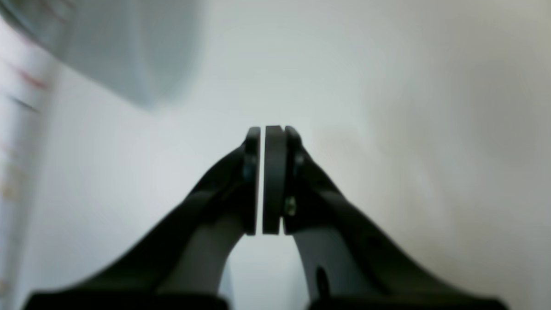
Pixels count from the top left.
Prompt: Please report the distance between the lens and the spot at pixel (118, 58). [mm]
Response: 244 mm.

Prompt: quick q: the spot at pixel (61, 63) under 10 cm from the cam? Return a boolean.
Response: False

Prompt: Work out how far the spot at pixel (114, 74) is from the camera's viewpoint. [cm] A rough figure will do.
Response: 24 cm.

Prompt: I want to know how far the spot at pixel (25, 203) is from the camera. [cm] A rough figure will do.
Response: 19 cm.

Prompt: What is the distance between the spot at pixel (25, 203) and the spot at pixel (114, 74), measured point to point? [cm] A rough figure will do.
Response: 13 cm.

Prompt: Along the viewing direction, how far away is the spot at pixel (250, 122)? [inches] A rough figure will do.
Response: 9 in.

